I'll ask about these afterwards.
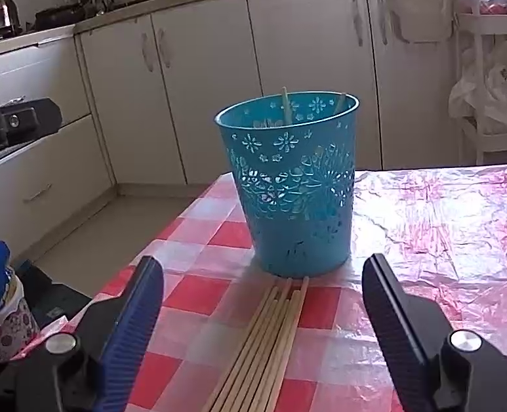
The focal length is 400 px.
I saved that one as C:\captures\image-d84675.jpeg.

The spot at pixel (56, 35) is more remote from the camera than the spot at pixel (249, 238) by 33.3 inches.
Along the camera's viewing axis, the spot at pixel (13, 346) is 27.6 inches out.
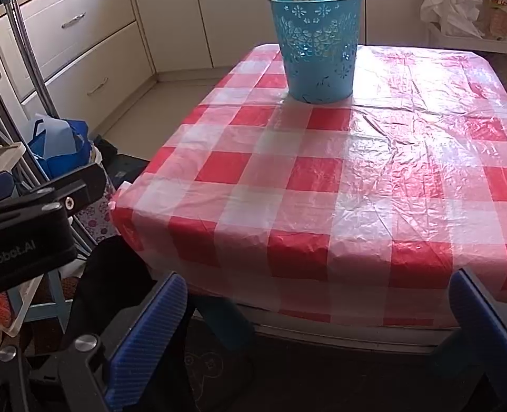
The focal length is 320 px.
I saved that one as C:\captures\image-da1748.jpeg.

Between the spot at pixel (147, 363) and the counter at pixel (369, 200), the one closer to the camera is the spot at pixel (147, 363).
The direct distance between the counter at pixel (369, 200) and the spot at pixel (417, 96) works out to 9.4 inches.
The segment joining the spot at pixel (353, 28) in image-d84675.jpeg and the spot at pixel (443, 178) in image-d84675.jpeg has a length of 29.1 inches.
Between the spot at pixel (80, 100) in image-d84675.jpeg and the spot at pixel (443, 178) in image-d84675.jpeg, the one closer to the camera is the spot at pixel (443, 178) in image-d84675.jpeg.
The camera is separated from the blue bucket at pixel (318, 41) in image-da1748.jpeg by 14.8 inches.
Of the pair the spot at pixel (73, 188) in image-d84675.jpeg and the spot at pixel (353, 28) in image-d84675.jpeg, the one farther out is the spot at pixel (73, 188) in image-d84675.jpeg.
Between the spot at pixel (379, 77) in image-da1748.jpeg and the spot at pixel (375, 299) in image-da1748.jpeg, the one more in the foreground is the spot at pixel (375, 299) in image-da1748.jpeg.
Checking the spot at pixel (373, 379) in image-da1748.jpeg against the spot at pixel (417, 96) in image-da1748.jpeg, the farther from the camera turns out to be the spot at pixel (373, 379) in image-da1748.jpeg.
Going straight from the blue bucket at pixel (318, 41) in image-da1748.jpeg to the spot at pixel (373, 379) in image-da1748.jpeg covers 24.0 inches.
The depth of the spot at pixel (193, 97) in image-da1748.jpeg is 58.2 inches.
